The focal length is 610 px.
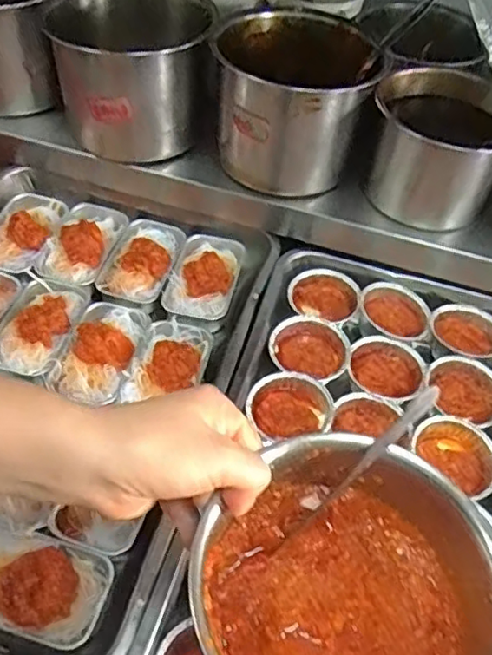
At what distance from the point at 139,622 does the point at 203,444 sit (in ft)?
0.641

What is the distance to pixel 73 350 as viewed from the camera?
576 mm

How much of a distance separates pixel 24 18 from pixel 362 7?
37.8 centimetres

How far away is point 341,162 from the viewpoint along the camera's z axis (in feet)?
2.149

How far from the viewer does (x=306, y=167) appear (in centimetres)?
65.5

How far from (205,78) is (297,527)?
0.458 metres

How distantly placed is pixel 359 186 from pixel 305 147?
75mm

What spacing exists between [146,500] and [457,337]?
0.444m

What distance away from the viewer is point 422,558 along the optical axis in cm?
35.9

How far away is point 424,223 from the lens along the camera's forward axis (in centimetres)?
65.6

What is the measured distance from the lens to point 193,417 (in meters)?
0.302

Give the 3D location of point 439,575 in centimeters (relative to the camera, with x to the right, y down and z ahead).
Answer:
(11.2, 14.3, 35.0)

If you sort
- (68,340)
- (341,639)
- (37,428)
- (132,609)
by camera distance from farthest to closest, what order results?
(68,340), (132,609), (341,639), (37,428)

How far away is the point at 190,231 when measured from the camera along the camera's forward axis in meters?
0.727

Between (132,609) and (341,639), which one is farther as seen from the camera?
(132,609)

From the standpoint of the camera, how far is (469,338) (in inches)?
25.14

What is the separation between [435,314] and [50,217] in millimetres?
444

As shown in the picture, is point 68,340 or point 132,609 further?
point 68,340

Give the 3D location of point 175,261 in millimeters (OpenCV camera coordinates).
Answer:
(-77, -72, 670)

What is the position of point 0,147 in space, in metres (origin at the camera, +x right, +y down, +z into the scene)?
(-0.293, -0.213, 0.727)

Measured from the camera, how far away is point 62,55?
0.619m

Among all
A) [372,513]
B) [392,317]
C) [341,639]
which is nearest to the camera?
[341,639]

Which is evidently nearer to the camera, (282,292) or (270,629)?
(270,629)
